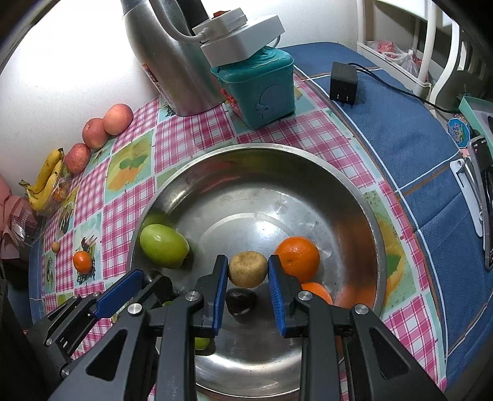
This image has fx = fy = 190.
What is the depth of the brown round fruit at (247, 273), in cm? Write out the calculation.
Actual span ≈ 2.4 cm
Edge pixels: (247, 288), (249, 250)
Apparent span = √((249 − 247)² + (288 − 250)²) = 38 px
Distance from the camera = focal length × actual span ÷ apparent span = 190 × 2.4 ÷ 38 = 12.0 cm
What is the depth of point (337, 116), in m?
0.202
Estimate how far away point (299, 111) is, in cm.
22.0
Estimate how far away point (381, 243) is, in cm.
11.3
